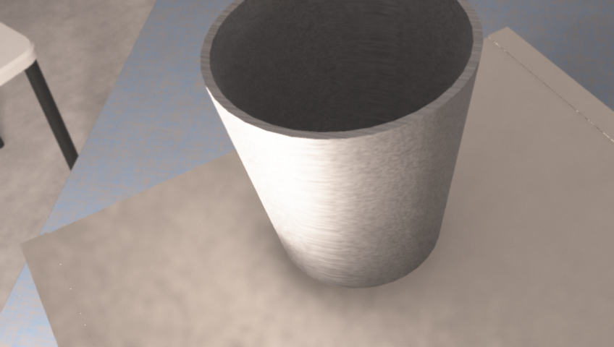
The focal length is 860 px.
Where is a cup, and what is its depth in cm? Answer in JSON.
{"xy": [345, 82], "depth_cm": 33.2}
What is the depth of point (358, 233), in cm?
28.6
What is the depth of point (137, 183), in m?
0.979
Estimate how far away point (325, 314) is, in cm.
31.2
